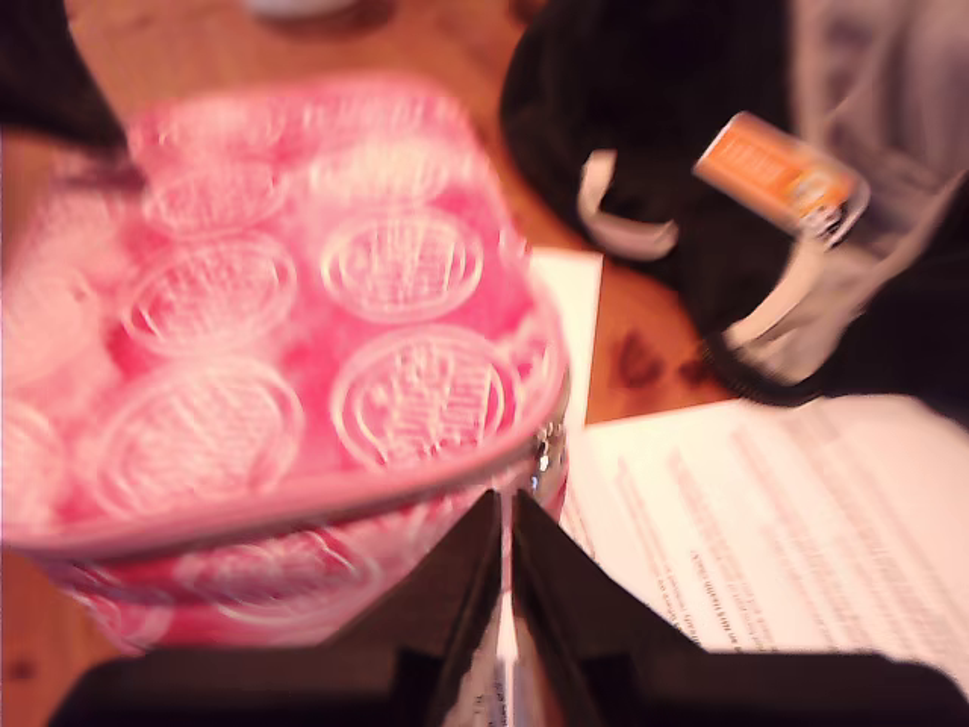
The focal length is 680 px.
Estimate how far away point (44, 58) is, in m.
0.248
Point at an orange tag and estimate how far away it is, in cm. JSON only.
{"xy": [798, 188], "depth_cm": 39.1}
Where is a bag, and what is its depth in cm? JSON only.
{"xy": [280, 356], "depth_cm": 21.1}
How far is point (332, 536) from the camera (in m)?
0.193
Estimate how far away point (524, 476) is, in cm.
20.9
